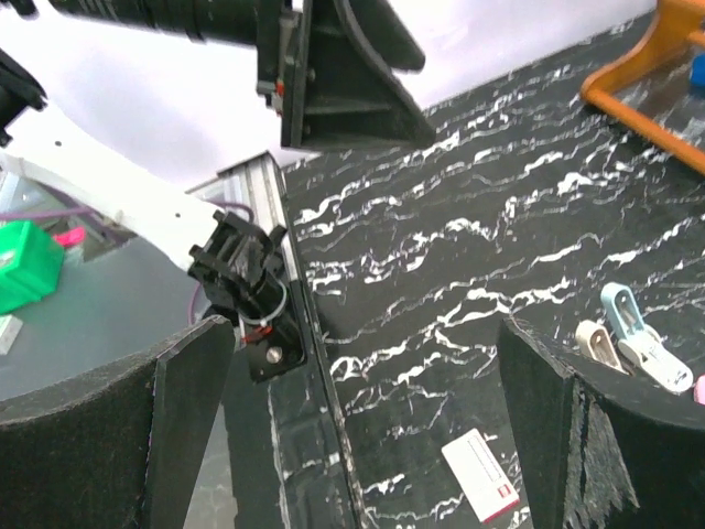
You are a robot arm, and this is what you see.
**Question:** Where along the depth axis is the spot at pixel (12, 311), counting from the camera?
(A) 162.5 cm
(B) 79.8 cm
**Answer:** (B) 79.8 cm

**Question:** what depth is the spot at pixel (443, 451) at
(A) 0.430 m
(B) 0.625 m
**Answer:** (A) 0.430 m

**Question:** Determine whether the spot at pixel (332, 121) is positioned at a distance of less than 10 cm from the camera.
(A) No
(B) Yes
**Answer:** (A) No

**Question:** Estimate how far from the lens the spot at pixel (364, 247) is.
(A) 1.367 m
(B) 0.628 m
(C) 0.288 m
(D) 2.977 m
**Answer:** (B) 0.628 m

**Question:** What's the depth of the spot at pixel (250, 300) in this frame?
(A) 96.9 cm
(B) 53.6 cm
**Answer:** (B) 53.6 cm

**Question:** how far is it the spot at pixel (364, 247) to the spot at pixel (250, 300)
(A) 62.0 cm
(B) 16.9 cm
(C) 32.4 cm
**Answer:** (B) 16.9 cm

